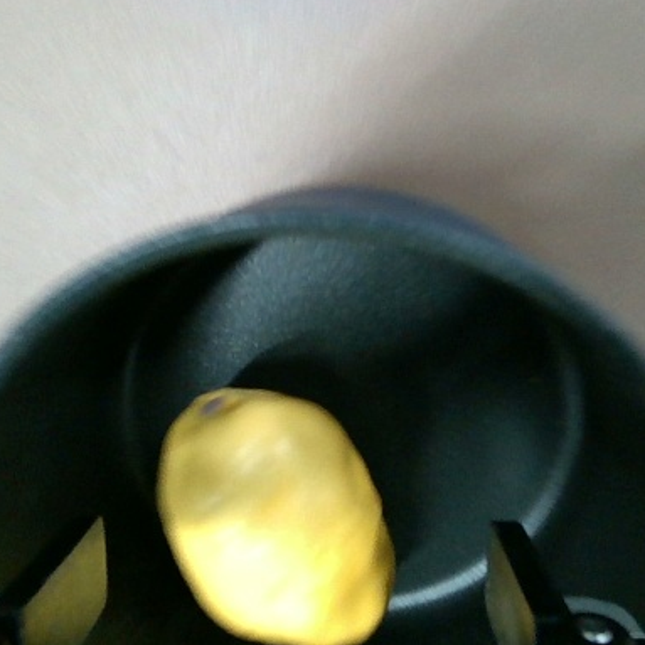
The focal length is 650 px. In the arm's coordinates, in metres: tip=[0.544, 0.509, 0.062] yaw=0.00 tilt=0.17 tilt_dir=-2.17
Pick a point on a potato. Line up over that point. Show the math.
Potato: pixel (277, 517)
Spot straight below the gripper: (308, 513)
Gap right in the picture ≈ -0.008 m
Gap up in the picture ≈ 0.000 m
Picture right, in the arm's axes = (cos(yaw), sin(yaw)) = (cos(0.00), sin(0.00)) = (1.000, 0.000)
Picture up, in the arm's axes = (-sin(yaw), cos(yaw)) = (0.000, 1.000)
Move = gap right * picture right + gap up * picture up = -0.008 * (1.000, 0.000) + 0.000 * (0.000, 1.000) = (-0.008, 0.000) m
New position = tip + move = (0.544, 0.509) + (-0.008, 0.000) = (0.536, 0.509) m
Distance to move = sqrt((-0.008)^2 + 0.000^2) = 0.008 m
Lined up before moving (within 0.02 m)? 0.008 < 0.02, so yes
